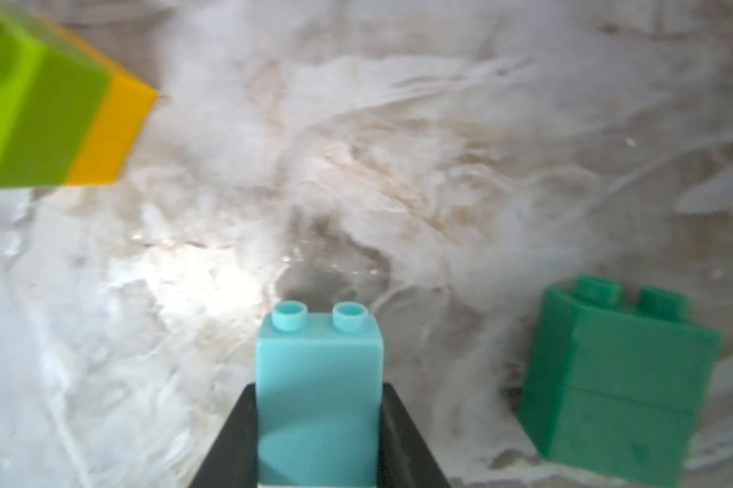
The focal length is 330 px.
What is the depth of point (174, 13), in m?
0.098
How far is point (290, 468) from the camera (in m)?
0.083
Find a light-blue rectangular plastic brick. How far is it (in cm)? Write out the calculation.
Location: (321, 353)
Edge pixels: (256, 393), (381, 395)
Apparent span = sqrt((381 - 256)^2 + (395 - 393)^2) = 125 px
Real span: about 3.1 cm
Distance = focal length * real span / apparent span = 330 * 3.1 / 125 = 8.2 cm
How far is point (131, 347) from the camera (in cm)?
11.1
